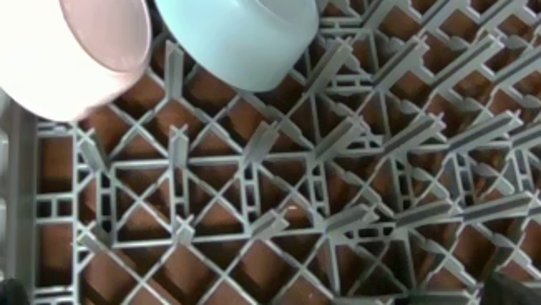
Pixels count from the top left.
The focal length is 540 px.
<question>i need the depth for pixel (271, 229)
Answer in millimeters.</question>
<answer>369 mm</answer>
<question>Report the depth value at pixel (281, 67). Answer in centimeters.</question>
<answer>35.1 cm</answer>
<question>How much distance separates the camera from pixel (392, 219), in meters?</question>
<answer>0.397 m</answer>
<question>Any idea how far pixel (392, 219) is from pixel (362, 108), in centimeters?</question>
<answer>8.6 cm</answer>
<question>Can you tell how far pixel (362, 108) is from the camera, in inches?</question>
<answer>16.4 in</answer>
